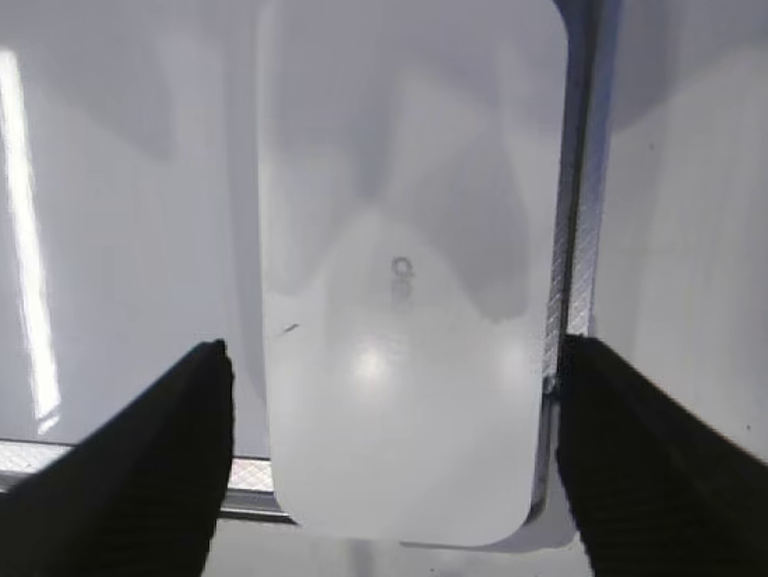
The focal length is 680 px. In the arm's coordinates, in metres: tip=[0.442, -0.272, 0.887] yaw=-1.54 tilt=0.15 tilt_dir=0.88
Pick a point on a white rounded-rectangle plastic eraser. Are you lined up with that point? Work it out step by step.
White rounded-rectangle plastic eraser: at (412, 85)
Where the gripper would land: (402, 319)
Gap right in the image: about 0.000 m
Gap up in the image: about 0.048 m
Image right, in the arm's axes = (cos(yaw), sin(yaw)) = (cos(-1.54), sin(-1.54)) = (0.031, -1.000)
Image up, in the arm's axes = (-sin(yaw), cos(yaw)) = (1.000, 0.031)
Move = gap right * image right + gap up * image up = 0.000 * (0.031, -1.000) + 0.048 * (1.000, 0.031) = (0.048, 0.001) m
Goal = tip + move = (0.442, -0.272) + (0.048, 0.001) = (0.490, -0.271) m
Distance to move = sqrt(0.048^2 + 0.001^2) = 0.048 m
Lined up (within 0.02 m)? 0.048 >= 0.02, so no
